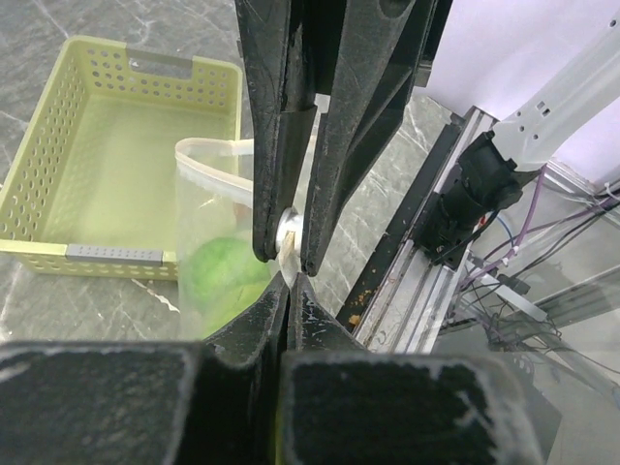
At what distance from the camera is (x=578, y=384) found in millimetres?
818

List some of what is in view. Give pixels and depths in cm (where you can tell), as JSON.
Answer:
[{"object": "zipper strip", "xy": [215, 180]}, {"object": "pale-green basket", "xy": [39, 165], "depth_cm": 39.1}, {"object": "light-green ball", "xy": [229, 271]}]

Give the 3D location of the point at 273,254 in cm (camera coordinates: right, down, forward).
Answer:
(-1.2, 0.6, 12.5)

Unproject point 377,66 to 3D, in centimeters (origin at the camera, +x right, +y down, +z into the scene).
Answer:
(1.8, -4.3, 9.7)

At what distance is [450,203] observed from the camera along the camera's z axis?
54.3 cm

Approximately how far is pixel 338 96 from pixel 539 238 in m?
0.893

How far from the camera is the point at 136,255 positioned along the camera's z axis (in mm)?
338

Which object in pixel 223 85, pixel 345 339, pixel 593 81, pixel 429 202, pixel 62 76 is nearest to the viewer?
pixel 345 339

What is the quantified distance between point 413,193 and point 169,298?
1.272 feet

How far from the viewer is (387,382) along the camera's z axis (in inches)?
1.26

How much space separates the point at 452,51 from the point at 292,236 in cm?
72.7

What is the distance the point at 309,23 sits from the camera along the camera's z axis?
0.119 m

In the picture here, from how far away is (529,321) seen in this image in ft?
3.485

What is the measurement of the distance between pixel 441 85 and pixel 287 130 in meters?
0.751

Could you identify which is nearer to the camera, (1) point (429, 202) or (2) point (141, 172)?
(2) point (141, 172)

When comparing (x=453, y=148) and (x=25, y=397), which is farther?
(x=453, y=148)

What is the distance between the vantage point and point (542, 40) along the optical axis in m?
0.622

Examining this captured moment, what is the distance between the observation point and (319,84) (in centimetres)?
14.0
